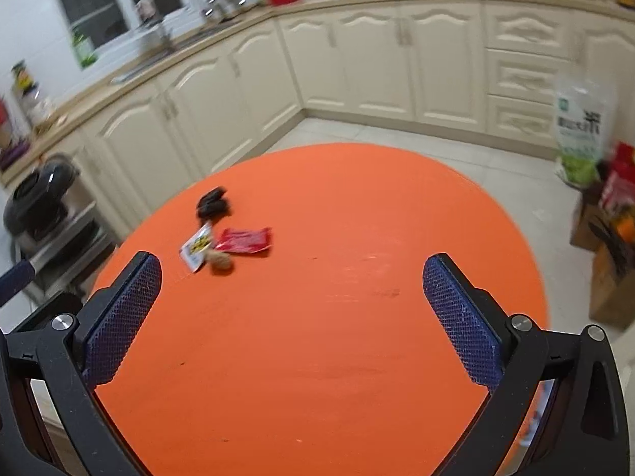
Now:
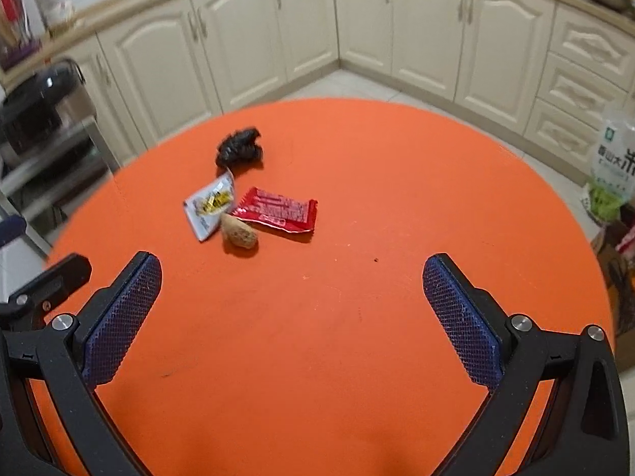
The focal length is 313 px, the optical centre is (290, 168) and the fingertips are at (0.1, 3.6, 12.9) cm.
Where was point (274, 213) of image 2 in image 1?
[242, 242]
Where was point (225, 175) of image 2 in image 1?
[206, 224]
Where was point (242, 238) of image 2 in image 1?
[222, 263]
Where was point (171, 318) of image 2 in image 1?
[168, 332]
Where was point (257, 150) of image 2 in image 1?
[225, 202]
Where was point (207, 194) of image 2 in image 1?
[194, 239]
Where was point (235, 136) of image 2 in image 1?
[208, 195]
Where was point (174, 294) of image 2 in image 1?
[172, 313]
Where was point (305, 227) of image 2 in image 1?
[263, 246]
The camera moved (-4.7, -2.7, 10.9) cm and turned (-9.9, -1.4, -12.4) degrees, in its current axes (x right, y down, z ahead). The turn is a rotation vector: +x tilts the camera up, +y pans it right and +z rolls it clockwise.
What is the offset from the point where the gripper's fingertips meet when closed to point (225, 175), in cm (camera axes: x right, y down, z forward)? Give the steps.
Match in image 1: (206, 224)
Lens distortion: too large to triangulate
Depth by eye ≈ 30.7 cm
Right of the camera = (x − centre x) × depth ÷ focal length = (225 − 290) × 30.7 ÷ 313 = -6.4 cm
Down from the camera = (y − centre y) × depth ÷ focal length = (175 − 168) × 30.7 ÷ 313 = 0.7 cm
Offset = (right, down, depth) − fingertips = (-6.4, 0.7, 30.7) − (0.1, 3.6, 12.9) = (-6.5, -2.9, 17.8) cm
Between the fingers? no
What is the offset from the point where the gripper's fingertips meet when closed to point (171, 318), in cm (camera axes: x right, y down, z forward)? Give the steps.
Match in image 1: (168, 332)
Lens distortion: large, but it has little effect on this depth
With the camera's turn undone = (168, 332) rotated by (9.9, 1.4, 12.4) degrees = (160, 241)
Shift in y = 241 − 318 = -77 px
Pixels from centre = 241 − 168 = 73 px
Depth = (focal length × move down − pixels from centre × move ahead) ÷ shift = (313 × (-2.7) − 73 × 10.9) ÷ (-77) = (-845.1 − 795.7) ÷ (-77) = -1640.8 ÷ (-77) = 21.3 cm
Right of the camera ≈ -9.3 cm
Down from the camera ≈ 11.8 cm
Offset = (right, down, depth) − fingertips = (-9.3, 11.8, 21.3) − (0.1, 3.6, 12.9) = (-9.4, 8.2, 8.4) cm
Between the fingers? no
